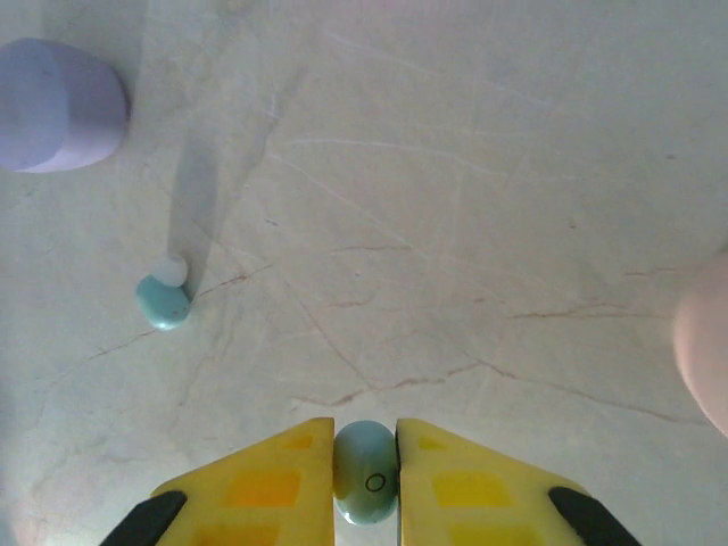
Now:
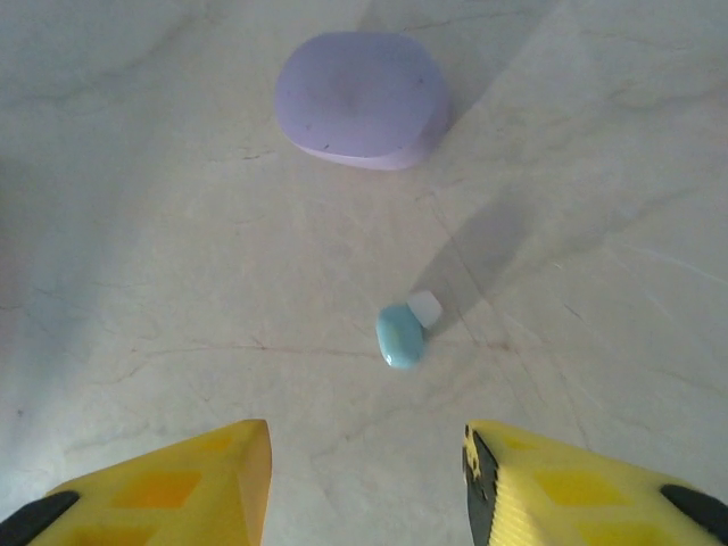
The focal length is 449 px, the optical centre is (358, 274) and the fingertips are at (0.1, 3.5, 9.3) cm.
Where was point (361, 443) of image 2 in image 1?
[191, 404]
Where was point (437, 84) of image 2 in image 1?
[60, 70]
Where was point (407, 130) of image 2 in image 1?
[60, 123]
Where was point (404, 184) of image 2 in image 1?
[127, 165]
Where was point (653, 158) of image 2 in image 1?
[269, 51]
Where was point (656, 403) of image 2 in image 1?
[357, 278]
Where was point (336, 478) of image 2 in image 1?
[189, 441]
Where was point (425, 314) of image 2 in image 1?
[174, 276]
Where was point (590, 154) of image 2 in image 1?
[228, 70]
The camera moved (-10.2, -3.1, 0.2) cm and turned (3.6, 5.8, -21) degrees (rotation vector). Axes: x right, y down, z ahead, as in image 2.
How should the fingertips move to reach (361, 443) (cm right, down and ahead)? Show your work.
In image 1: (191, 404)
Lens distortion: small
Without the rotation = (191, 404) rotated by (-3.6, -5.8, 21) degrees = (91, 360)
Parallax in x = 91 - 361 = -270 px
Pixels from centre = 91 - 358 = -267 px
Depth = (focal length · move right - pixels from centre · move ahead) / parallax = (449 · (-10.2) - (-267) · 0.2) / (-270) = (-4579.8 - (-53.4)) / (-270) = -4526.4 / (-270) = 16.8 cm
Right of the camera = (x - centre x) · depth / focal length = (361 - 358) · 16.8 / 449 = 0.1 cm
Down from the camera = (y - centre y) · depth / focal length = (443 - 274) · 16.8 / 449 = 6.3 cm
From the fingertips = (right, down, depth) - fingertips = (0.1, 6.3, 16.8) - (0.1, 3.5, 9.3) = (0.0, 2.8, 7.5) cm
Between the fingers? no
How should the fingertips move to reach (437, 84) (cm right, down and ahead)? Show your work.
In image 1: (60, 70)
Lens distortion: small
Without the rotation = (60, 70) rotated by (-3.6, -5.8, 21) degrees = (97, -13)
Parallax in x = 97 - 437 = -340 px
Pixels from centre = 97 - 358 = -261 px
Depth = (focal length · move right - pixels from centre · move ahead) / parallax = (449 · (-10.2) - (-261) · 0.2) / (-340) = (-4579.8 - (-52.2)) / (-340) = -4527.6 / (-340) = 13.3 cm
Right of the camera = (x - centre x) · depth / focal length = (437 - 358) · 13.3 / 449 = 2.3 cm
Down from the camera = (y - centre y) · depth / focal length = (84 - 274) · 13.3 / 449 = -5.6 cm
From the fingertips = (right, down, depth) - fingertips = (2.3, -5.6, 13.3) - (0.1, 3.5, 9.3) = (2.2, -9.1, 4.0) cm
Between the fingers? no
